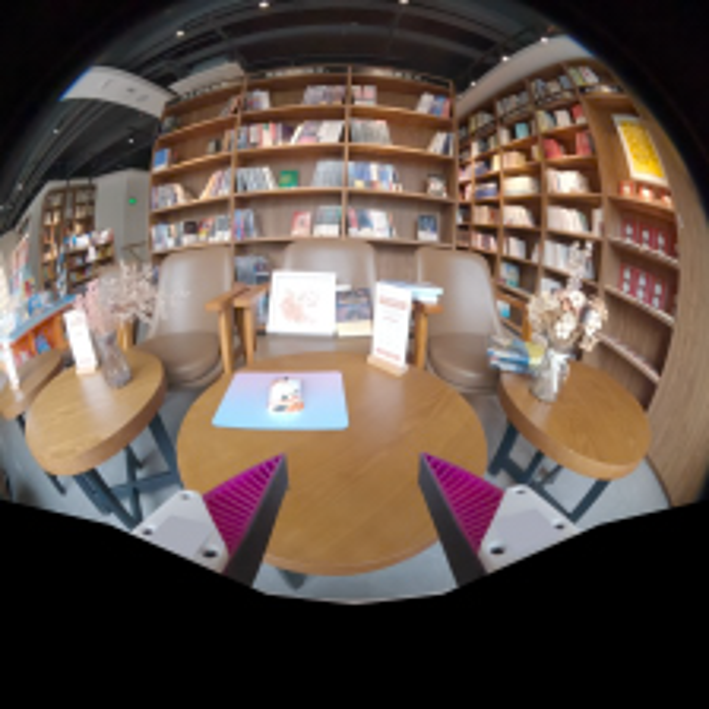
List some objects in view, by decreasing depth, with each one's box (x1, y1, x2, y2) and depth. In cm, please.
1. book: [291, 212, 313, 237]; 205.8 cm
2. book: [418, 215, 440, 241]; 202.3 cm
3. book: [279, 171, 298, 190]; 184.6 cm
4. brown leather chair: [256, 237, 377, 358]; 123.4 cm
5. brown leather chair: [415, 247, 522, 392]; 122.2 cm
6. book: [336, 288, 373, 336]; 118.1 cm
7. framed picture: [266, 269, 336, 336]; 117.2 cm
8. brown leather chair: [136, 247, 234, 389]; 106.7 cm
9. white sign stand: [367, 282, 411, 377]; 65.1 cm
10. glass vase: [529, 348, 570, 402]; 54.1 cm
11. blue pink mouse pad: [212, 370, 348, 430]; 53.6 cm
12. round wooden side table: [177, 351, 487, 576]; 34.4 cm

